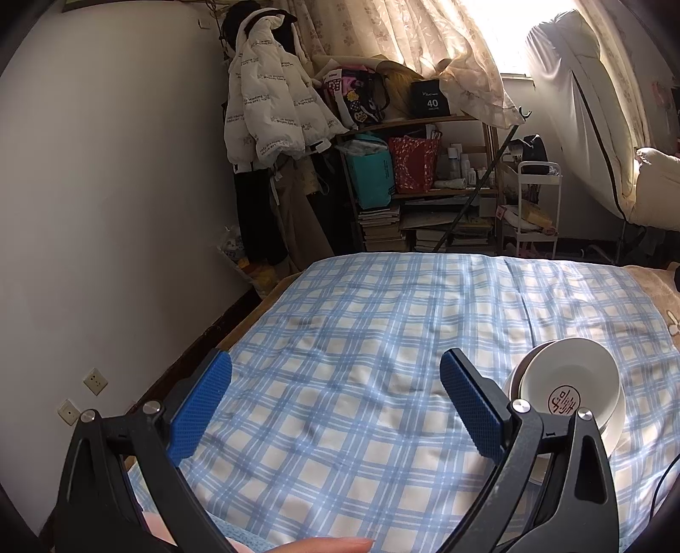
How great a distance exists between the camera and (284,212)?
1.142m

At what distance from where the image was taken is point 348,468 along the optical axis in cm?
23.5

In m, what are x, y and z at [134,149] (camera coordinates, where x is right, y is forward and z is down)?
(-0.853, 0.763, -0.541)

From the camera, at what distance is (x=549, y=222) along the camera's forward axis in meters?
0.738

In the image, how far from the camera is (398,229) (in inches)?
46.14

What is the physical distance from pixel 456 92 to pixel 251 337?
3.578ft

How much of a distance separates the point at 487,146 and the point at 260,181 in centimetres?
107.8

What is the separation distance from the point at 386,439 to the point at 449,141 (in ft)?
4.163

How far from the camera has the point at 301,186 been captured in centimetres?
114.1

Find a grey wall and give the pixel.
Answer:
(106,213)

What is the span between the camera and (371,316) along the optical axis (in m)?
0.447

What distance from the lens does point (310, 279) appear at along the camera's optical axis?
653 millimetres

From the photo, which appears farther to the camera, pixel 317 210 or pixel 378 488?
pixel 317 210

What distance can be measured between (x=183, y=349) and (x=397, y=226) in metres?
1.154

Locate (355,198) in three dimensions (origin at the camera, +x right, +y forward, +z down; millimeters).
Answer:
(85, 1179, -366)

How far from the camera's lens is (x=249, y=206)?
42.64 inches

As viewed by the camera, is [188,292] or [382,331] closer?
[382,331]

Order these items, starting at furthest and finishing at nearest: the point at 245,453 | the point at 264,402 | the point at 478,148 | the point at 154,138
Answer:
1. the point at 478,148
2. the point at 154,138
3. the point at 264,402
4. the point at 245,453
